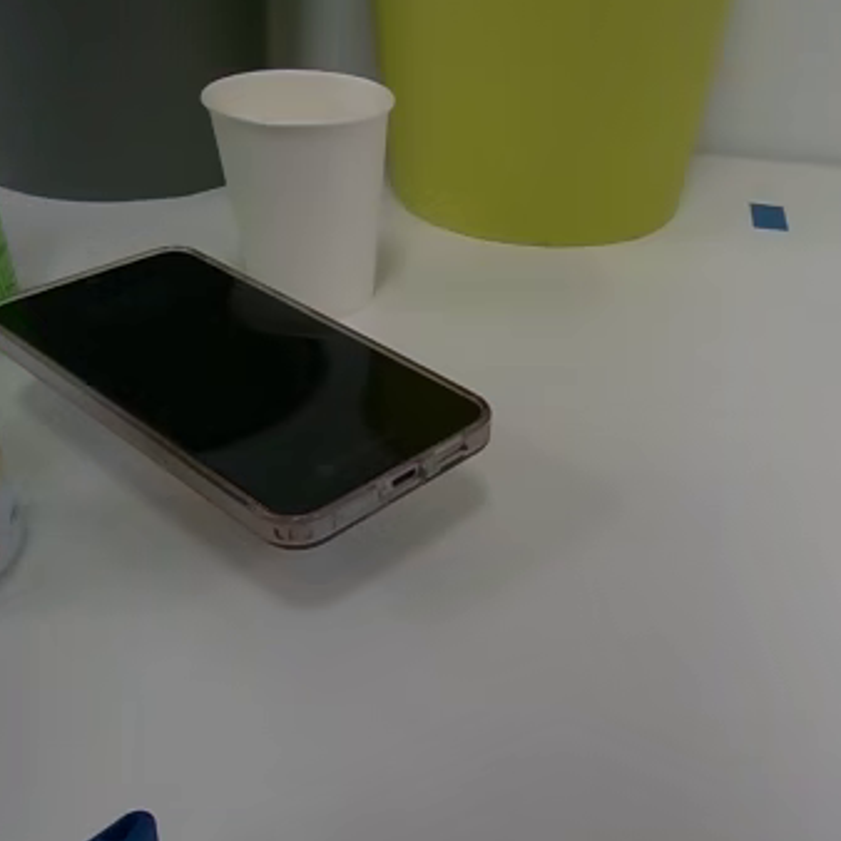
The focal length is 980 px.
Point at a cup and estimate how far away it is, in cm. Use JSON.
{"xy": [297, 177], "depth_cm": 35.8}
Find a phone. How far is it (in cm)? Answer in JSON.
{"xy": [240, 384], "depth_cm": 28.8}
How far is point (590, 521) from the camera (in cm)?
31.0
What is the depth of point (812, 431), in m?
0.364
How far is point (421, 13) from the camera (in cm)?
42.6
